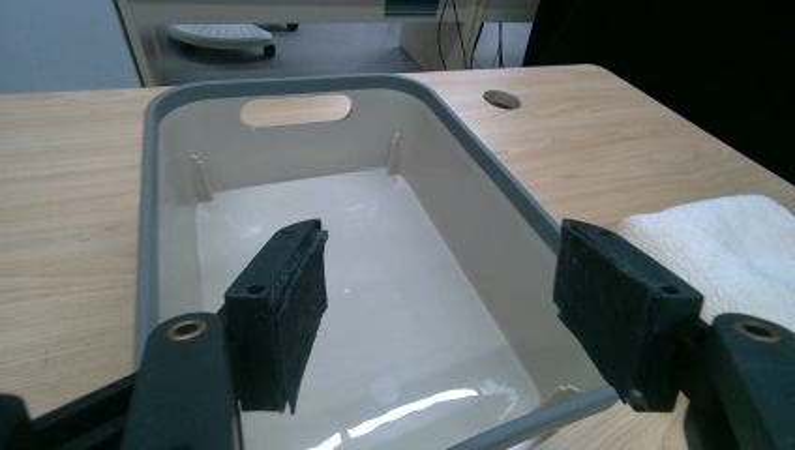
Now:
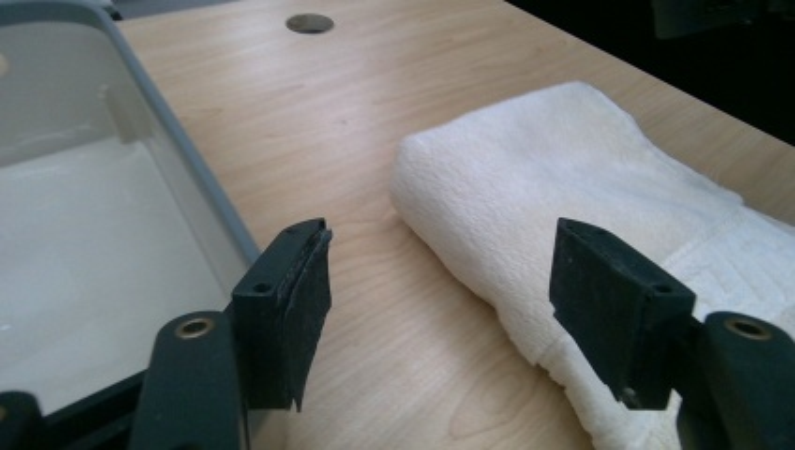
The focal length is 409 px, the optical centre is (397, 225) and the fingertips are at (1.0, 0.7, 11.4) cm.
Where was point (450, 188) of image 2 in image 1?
[675, 263]
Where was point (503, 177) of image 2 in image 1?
[719, 262]
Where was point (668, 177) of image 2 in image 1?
out of view
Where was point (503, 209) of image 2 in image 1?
[723, 287]
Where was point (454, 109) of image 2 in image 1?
[631, 194]
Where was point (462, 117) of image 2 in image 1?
[673, 208]
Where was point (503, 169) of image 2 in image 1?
[718, 257]
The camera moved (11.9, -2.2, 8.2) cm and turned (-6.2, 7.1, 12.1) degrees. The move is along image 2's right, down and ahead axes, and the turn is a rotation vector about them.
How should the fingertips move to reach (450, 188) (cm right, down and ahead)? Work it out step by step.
Same point in image 1: (675, 263)
Lens distortion: small
With the camera's turn undone = (675, 263) rotated by (6.2, -7.1, -12.1) degrees = (604, 168)
Parallax in x = 604 − 450 = 154 px
Pixels from centre = 604 − 397 = 207 px
Depth = (focal length × move right − pixels from centre × move ahead) ÷ parallax = (409 × 11.9 − 207 × 8.2) ÷ 154 = (4867.1 − 1697.4) ÷ 154 = 3169.7 ÷ 154 = 20.6 cm
Right of the camera = (x − centre x) × depth ÷ focal length = (450 − 397) × 20.6 ÷ 409 = 2.7 cm
Down from the camera = (y − centre y) × depth ÷ focal length = (188 − 225) × 20.6 ÷ 409 = -1.9 cm
From the fingertips = (right, down, depth) − fingertips = (2.7, -1.9, 20.6) − (1.0, 0.7, 11.4) = (1.7, -2.6, 9.2) cm
Would the fingertips close on that exact spot? no
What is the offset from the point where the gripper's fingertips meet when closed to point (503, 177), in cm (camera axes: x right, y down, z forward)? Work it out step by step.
Same point in image 1: (719, 262)
Lens distortion: small
With the camera's turn undone = (719, 262) rotated by (6.2, -7.1, -12.1) degrees = (641, 159)
Parallax in x = 641 − 503 = 138 px
Pixels from centre = 641 − 397 = 244 px
Depth = (focal length × move right − pixels from centre × move ahead) ÷ parallax = (409 × 11.9 − 244 × 8.2) ÷ 138 = (4867.1 − 2000.8) ÷ 138 = 2866.3 ÷ 138 = 20.8 cm
Right of the camera = (x − centre x) × depth ÷ focal length = (503 − 397) × 20.8 ÷ 409 = 5.4 cm
Down from the camera = (y − centre y) × depth ÷ focal length = (177 − 225) × 20.8 ÷ 409 = -2.4 cm
From the fingertips = (right, down, depth) − fingertips = (5.4, -2.4, 20.8) − (1.0, 0.7, 11.4) = (4.4, -3.1, 9.4) cm
Would the fingertips close on that exact spot? no
